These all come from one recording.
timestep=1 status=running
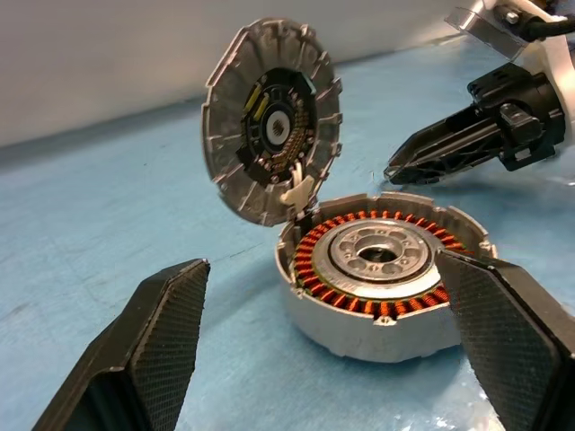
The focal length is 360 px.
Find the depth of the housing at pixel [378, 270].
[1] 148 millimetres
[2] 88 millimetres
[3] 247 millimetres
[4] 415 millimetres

1

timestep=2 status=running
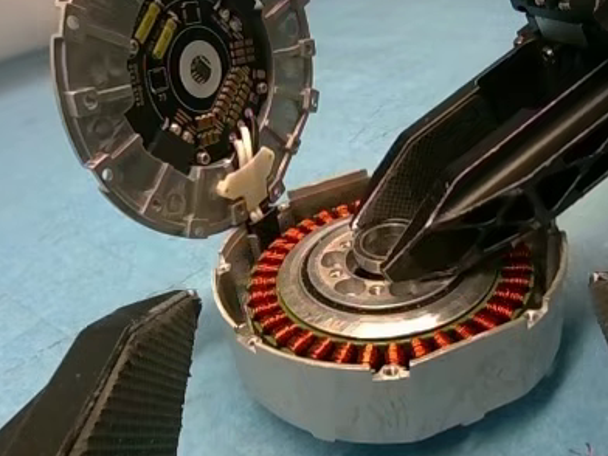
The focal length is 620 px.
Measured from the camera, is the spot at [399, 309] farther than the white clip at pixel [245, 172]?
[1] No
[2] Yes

1

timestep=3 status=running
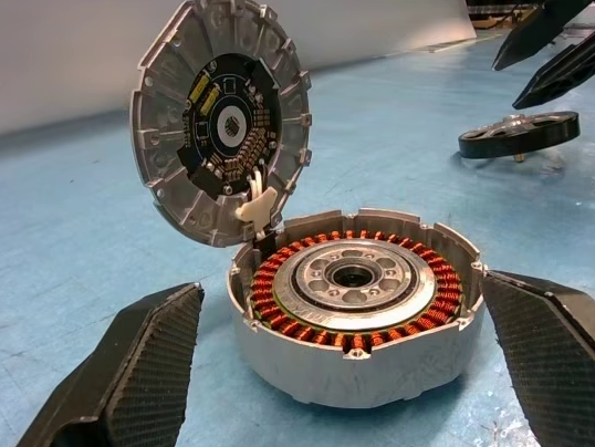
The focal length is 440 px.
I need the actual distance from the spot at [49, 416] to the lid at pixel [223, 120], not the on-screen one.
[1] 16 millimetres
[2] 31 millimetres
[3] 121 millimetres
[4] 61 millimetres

3

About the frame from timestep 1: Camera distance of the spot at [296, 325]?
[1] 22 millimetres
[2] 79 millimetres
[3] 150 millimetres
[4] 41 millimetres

3

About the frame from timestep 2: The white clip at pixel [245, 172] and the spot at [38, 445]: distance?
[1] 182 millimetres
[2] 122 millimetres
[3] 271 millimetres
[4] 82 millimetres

2

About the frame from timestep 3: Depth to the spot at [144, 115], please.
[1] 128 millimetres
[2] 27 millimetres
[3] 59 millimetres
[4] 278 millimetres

1

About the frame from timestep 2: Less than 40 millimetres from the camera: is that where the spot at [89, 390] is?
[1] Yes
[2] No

2

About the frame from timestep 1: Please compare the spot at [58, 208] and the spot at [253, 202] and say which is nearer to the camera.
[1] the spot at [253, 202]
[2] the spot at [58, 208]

1

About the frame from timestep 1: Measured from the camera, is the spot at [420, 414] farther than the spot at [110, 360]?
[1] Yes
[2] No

1

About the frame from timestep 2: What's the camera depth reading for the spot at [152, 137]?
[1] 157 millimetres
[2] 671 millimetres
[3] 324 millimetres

1

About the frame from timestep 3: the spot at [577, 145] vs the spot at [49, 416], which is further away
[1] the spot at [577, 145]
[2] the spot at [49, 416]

1

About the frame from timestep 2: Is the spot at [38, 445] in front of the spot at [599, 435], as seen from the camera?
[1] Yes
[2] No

1

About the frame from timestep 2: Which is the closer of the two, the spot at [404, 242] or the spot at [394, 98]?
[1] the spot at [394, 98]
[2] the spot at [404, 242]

2

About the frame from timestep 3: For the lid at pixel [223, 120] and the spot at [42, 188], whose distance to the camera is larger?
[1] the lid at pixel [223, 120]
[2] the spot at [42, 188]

2

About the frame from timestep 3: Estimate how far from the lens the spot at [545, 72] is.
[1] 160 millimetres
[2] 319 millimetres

2

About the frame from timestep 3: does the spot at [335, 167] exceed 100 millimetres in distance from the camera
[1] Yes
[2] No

1

